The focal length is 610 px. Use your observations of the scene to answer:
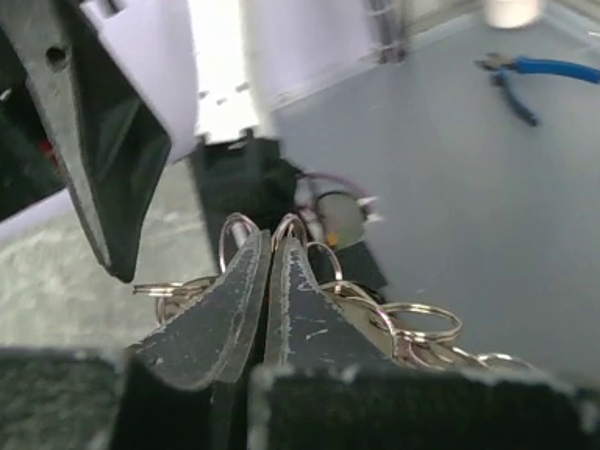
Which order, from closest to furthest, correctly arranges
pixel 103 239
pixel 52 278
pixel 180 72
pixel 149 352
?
1. pixel 149 352
2. pixel 103 239
3. pixel 52 278
4. pixel 180 72

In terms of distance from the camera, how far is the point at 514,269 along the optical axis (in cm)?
55.8

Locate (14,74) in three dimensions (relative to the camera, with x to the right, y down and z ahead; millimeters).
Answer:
(-110, -58, 230)

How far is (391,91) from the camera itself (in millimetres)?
808

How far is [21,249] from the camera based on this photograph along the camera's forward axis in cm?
80.9

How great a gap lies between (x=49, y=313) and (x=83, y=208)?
555mm

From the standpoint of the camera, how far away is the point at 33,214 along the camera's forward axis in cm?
85.8

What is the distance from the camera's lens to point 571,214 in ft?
1.907

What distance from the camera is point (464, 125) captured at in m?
0.714

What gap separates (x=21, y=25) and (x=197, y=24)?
36.4 centimetres

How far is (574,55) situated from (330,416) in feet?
2.709

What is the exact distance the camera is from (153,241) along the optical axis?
739 millimetres

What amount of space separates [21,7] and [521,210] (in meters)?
0.512

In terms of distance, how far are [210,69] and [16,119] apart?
321 millimetres

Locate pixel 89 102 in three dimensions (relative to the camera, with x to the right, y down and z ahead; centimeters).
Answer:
(-7.9, -4.6, 22.8)

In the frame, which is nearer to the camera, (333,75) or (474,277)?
(474,277)

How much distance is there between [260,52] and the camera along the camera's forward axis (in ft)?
2.755

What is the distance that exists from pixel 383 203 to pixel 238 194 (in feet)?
0.594

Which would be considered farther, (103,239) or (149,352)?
(103,239)

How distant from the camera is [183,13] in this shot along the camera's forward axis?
2.549ft

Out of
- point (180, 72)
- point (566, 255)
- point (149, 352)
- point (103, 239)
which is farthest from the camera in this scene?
point (180, 72)

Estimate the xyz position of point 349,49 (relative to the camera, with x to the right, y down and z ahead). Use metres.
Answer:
(0.072, -0.258, 0.879)

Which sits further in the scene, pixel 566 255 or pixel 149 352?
pixel 566 255
